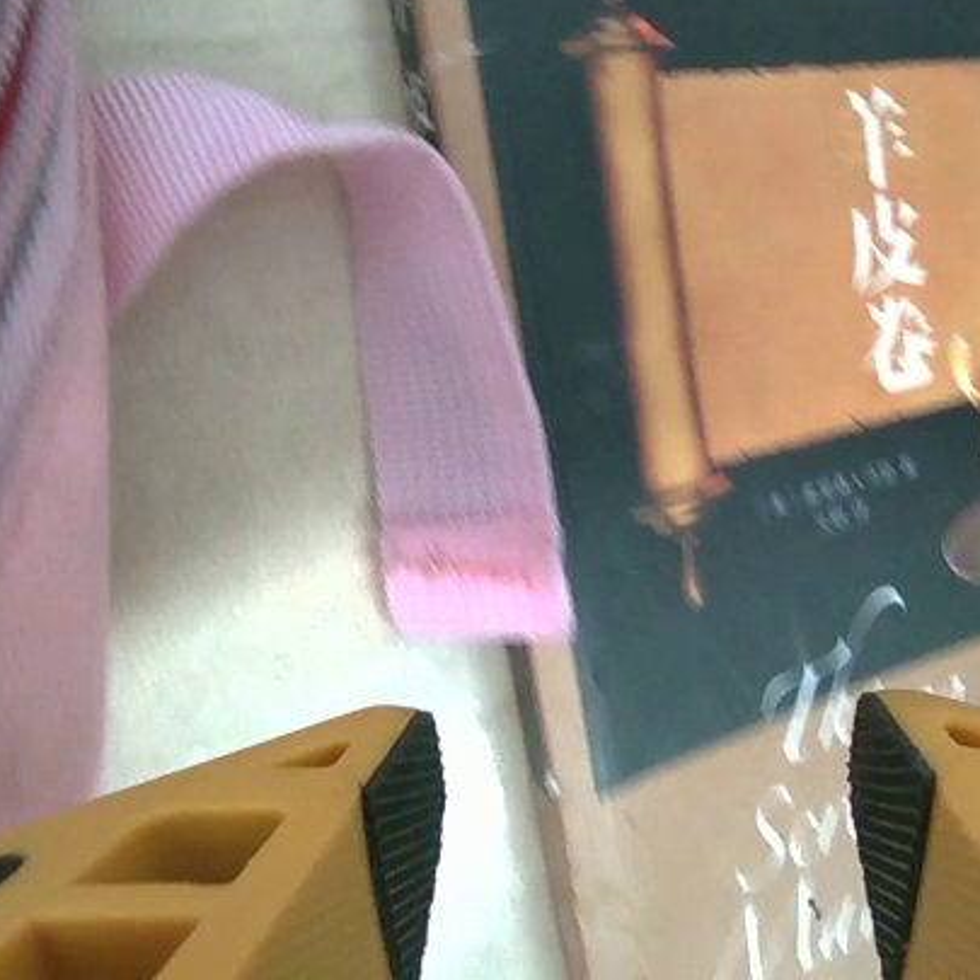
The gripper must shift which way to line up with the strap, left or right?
Left.
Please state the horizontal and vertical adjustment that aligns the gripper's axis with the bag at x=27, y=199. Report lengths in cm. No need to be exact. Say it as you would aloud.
Left six centimetres and up five centimetres.
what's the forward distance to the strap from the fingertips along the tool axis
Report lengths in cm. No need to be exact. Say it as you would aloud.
Four centimetres.
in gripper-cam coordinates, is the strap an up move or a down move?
Up.
